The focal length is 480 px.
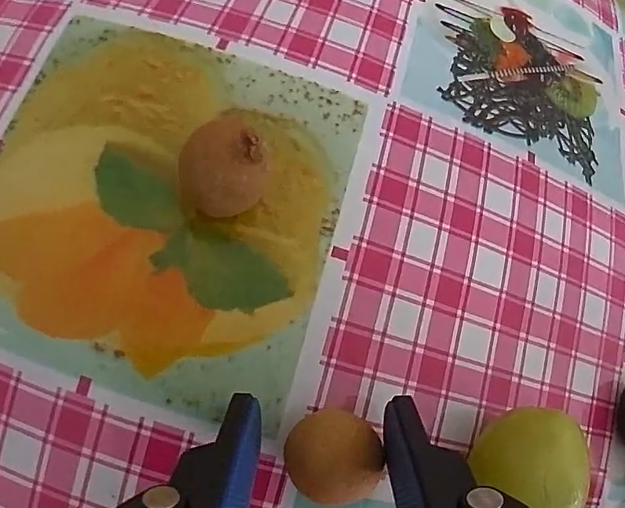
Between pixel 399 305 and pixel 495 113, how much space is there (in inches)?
3.49

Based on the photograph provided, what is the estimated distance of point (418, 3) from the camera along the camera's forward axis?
18.0cm

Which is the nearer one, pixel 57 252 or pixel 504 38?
pixel 57 252

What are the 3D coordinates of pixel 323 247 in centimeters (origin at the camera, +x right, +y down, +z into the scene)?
(0.3, -0.2, 14.1)

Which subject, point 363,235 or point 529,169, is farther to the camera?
point 529,169

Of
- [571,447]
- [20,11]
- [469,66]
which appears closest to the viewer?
[571,447]

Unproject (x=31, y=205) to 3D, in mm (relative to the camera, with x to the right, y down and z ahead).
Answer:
(-83, -15, 125)

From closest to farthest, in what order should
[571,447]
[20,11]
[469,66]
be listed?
1. [571,447]
2. [20,11]
3. [469,66]

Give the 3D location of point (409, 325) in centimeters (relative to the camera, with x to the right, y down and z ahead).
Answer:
(2.9, 2.1, 14.2)

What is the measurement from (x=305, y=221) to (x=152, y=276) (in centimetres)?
4.7

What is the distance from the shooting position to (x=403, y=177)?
15.5cm

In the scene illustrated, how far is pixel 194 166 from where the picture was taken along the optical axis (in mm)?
120

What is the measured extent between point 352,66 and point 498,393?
12.2 centimetres

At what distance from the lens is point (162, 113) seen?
142 mm

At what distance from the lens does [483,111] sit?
0.561ft

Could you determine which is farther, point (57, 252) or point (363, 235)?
point (363, 235)

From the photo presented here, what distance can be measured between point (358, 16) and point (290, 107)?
0.05m

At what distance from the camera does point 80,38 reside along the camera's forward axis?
0.14 meters

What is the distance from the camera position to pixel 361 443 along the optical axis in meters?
0.11

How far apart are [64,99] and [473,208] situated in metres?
0.14

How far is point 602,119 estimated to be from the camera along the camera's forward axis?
0.19 m

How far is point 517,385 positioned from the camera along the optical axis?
145 mm

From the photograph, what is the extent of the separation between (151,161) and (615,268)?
0.577 ft
